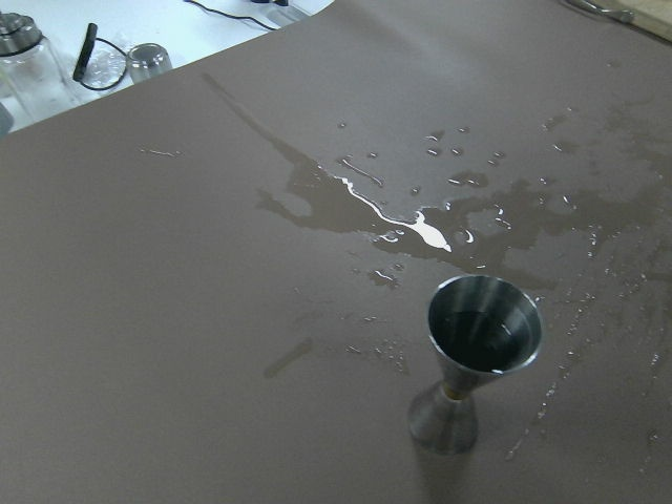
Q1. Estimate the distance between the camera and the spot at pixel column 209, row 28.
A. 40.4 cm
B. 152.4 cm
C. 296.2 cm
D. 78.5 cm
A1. D

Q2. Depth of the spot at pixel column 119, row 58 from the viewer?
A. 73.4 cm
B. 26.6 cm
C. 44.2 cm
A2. A

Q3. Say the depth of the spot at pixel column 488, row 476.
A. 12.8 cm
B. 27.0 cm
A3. B

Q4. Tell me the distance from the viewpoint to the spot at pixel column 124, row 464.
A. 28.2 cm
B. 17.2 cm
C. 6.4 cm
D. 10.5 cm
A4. A

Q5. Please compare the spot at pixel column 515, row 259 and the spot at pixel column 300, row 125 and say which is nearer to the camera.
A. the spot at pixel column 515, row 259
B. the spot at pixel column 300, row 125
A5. A

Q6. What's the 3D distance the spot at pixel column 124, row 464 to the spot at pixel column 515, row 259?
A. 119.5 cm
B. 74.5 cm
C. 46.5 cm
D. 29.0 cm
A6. D

